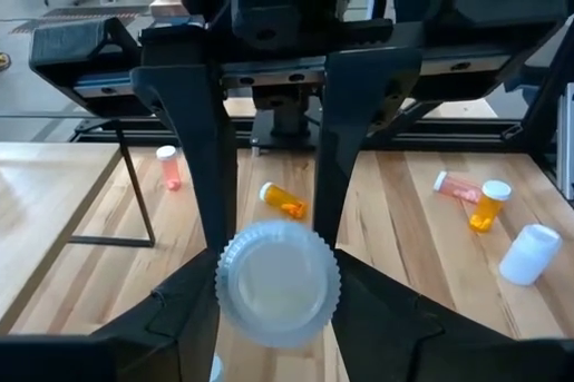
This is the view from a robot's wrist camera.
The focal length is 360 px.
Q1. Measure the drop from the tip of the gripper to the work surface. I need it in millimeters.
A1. Roughly 247 millimetres

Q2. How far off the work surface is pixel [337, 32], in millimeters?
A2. Roughly 292 millimetres

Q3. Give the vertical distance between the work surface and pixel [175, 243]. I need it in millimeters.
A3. Roughly 0 millimetres

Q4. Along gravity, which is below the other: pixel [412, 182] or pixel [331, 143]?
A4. Pixel [412, 182]

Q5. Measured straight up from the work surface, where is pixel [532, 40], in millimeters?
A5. Roughly 290 millimetres

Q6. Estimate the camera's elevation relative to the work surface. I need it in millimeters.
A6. Roughly 335 millimetres

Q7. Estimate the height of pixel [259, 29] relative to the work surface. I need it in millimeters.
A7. Roughly 296 millimetres

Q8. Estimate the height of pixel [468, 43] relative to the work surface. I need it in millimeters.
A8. Roughly 288 millimetres

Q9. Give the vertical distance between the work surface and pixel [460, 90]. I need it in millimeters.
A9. Roughly 266 millimetres

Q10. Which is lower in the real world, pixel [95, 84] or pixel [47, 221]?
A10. Pixel [47, 221]

